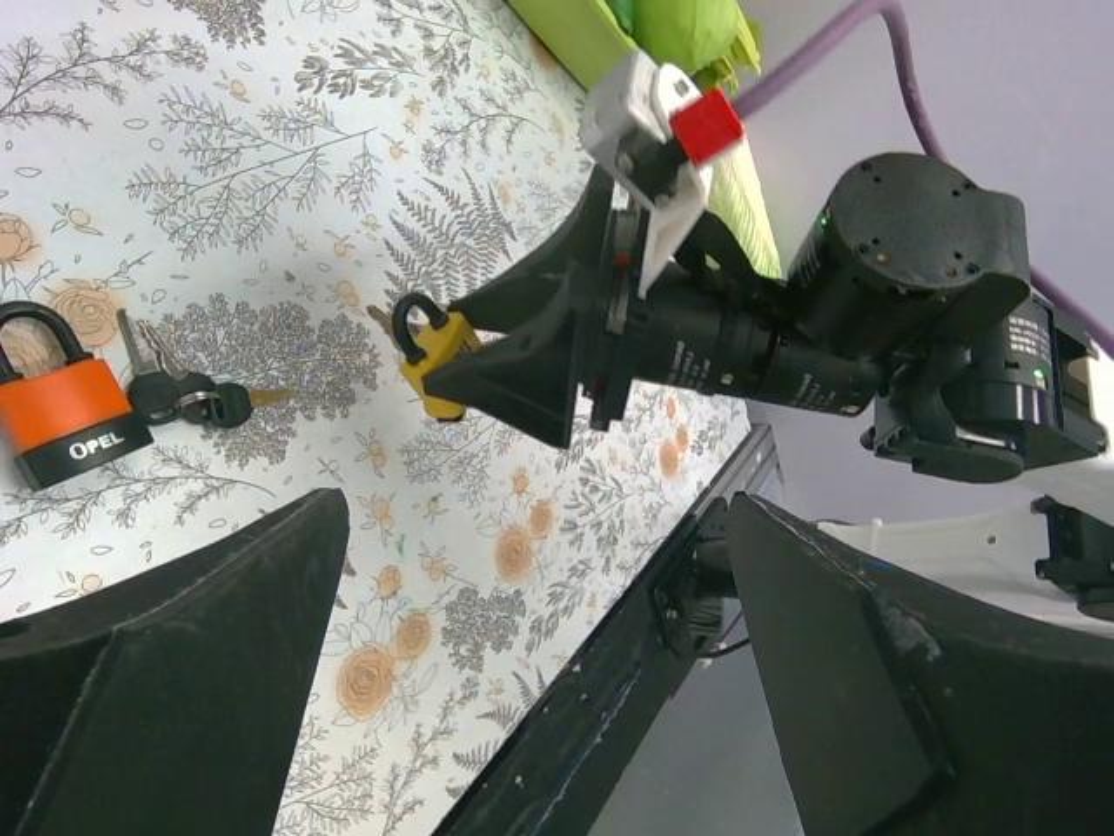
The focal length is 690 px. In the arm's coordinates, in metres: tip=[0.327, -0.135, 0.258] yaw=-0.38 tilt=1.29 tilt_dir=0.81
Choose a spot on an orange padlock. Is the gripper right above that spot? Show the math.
Orange padlock: pixel (67, 418)
Going straight down, the gripper lands at: (103, 538)
Error right in the picture ≈ -0.028 m
Error up in the picture ≈ 0.044 m
Picture right, in the arm's axes = (cos(yaw), sin(yaw)) = (cos(-0.38), sin(-0.38)) = (0.929, -0.371)
Picture up, in the arm's axes = (-sin(yaw), cos(yaw)) = (0.371, 0.929)
Move = error right × picture right + error up × picture up = -0.028 × (0.929, -0.371) + 0.044 × (0.371, 0.929) = (-0.010, 0.051) m
Goal = tip + move = (0.327, -0.135) + (-0.010, 0.051) = (0.317, -0.084) m
Distance to move = √((-0.010)² + 0.051²) = 0.052 m
Lined up (within 0.02 m)? 0.052 ≥ 0.02, so no
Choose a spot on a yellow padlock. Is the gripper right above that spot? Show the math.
Yellow padlock: pixel (446, 338)
Going straight down, the gripper lands at: (103, 538)
Error right in the picture ≈ 0.112 m
Error up in the picture ≈ 0.104 m
Picture right, in the arm's axes = (cos(yaw), sin(yaw)) = (cos(-0.38), sin(-0.38)) = (0.929, -0.371)
Picture up, in the arm's axes = (-sin(yaw), cos(yaw)) = (0.371, 0.929)
Move = error right × picture right + error up × picture up = 0.112 × (0.929, -0.371) + 0.104 × (0.371, 0.929) = (0.143, 0.055) m
Goal = tip + move = (0.327, -0.135) + (0.143, 0.055) = (0.470, -0.080) m
Distance to move = √(0.143² + 0.055²) = 0.153 m
Lined up (within 0.02 m)? 0.153 ≥ 0.02, so no
